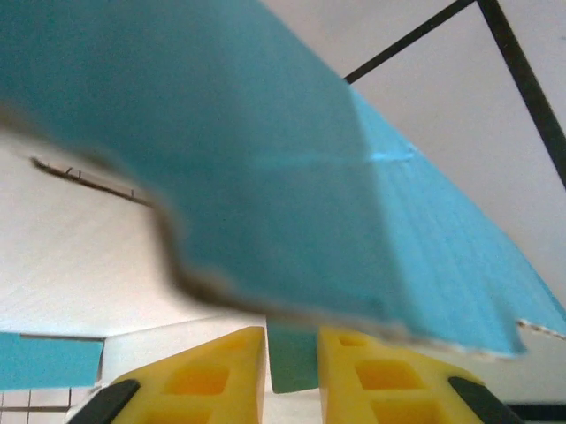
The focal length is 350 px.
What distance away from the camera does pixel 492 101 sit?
8.6 centimetres

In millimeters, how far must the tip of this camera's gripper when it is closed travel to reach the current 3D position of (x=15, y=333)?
169

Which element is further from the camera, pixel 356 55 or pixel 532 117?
pixel 356 55

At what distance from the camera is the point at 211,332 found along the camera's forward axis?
146 mm

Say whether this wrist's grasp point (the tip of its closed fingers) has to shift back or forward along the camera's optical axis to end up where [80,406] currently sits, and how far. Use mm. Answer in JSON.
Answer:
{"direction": "forward", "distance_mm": 133}

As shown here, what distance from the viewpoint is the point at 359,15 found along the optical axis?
118 millimetres

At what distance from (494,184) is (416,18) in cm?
5.7

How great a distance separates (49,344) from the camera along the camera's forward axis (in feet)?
0.626

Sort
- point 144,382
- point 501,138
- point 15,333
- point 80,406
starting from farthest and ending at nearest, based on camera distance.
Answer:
1. point 80,406
2. point 15,333
3. point 501,138
4. point 144,382

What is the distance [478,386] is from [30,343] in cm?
21.3

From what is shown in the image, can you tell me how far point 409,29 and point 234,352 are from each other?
0.103 metres

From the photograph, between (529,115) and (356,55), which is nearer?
(529,115)

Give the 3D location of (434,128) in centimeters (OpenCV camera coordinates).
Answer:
(4.2, -2.4, 9.5)

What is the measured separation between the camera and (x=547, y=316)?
75 millimetres

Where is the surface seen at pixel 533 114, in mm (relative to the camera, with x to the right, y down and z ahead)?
(58, -23, 80)

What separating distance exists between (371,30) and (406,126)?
0.038m

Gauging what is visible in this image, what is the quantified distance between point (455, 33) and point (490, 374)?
0.087m

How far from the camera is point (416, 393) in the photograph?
0.058m

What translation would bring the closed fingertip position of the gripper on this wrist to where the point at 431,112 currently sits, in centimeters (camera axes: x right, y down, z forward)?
(3.9, -6.3, 0.3)

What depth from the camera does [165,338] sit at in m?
0.169

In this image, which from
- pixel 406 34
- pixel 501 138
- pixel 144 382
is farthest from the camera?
pixel 406 34

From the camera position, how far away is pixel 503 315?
0.079 meters

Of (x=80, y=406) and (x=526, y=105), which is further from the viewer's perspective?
(x=80, y=406)

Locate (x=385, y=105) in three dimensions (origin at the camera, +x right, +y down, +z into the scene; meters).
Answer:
(0.031, -0.034, 0.106)

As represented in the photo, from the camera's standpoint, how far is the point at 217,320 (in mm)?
145

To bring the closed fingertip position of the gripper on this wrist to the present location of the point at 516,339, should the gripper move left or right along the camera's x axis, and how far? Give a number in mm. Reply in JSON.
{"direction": "right", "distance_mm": 50}
